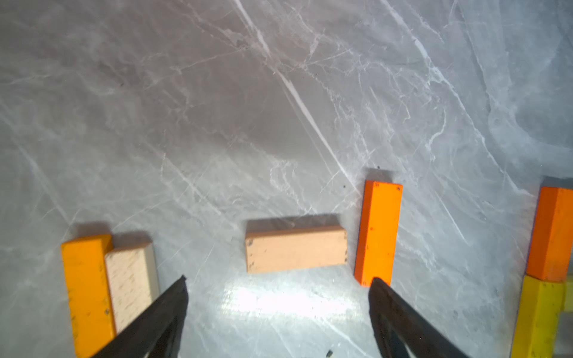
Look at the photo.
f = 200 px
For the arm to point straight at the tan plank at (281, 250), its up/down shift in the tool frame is 1.7 inches down.
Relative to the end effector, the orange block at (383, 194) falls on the right.
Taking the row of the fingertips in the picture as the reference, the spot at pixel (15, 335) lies below it.
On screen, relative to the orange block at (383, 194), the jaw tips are lower.
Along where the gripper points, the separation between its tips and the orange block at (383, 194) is 3.6 inches.
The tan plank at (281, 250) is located 3.0 inches from the end effector's fingertips.
